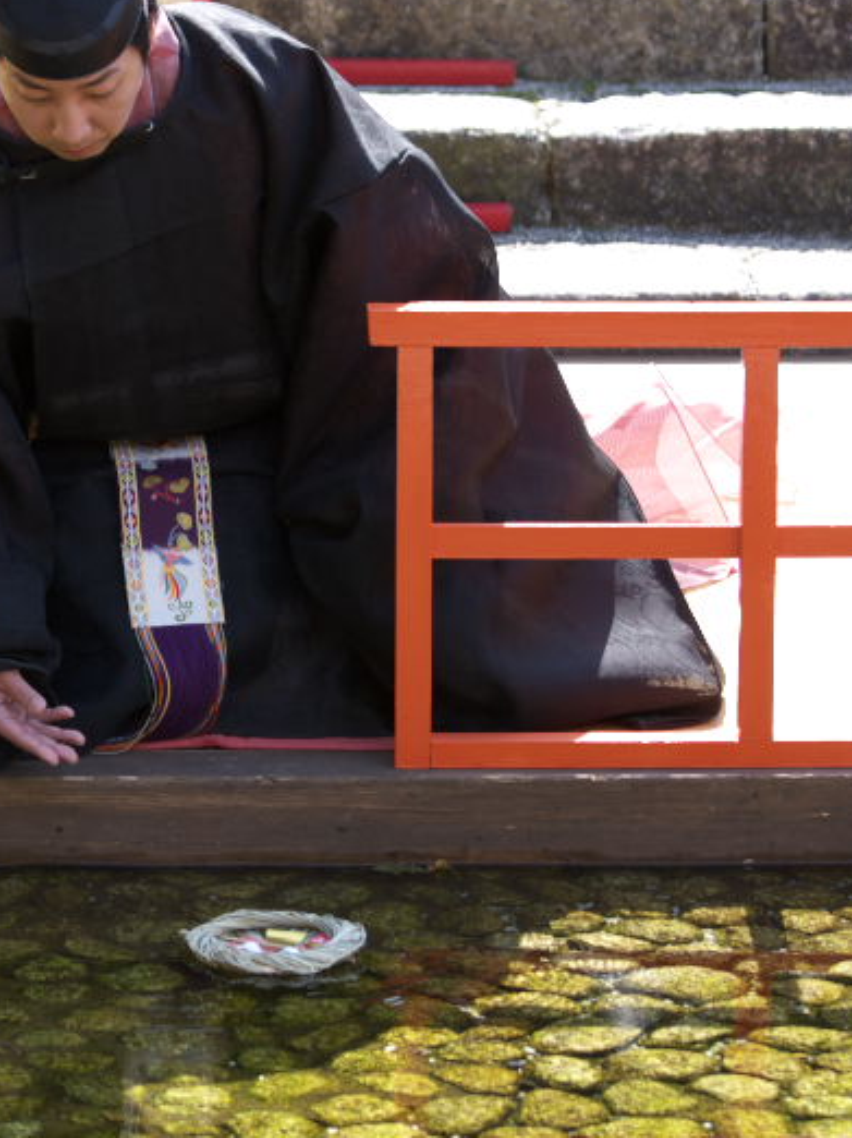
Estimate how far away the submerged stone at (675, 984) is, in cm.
750.0
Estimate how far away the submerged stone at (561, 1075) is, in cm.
706.6
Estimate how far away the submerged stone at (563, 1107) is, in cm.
688.3
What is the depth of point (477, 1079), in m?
7.051
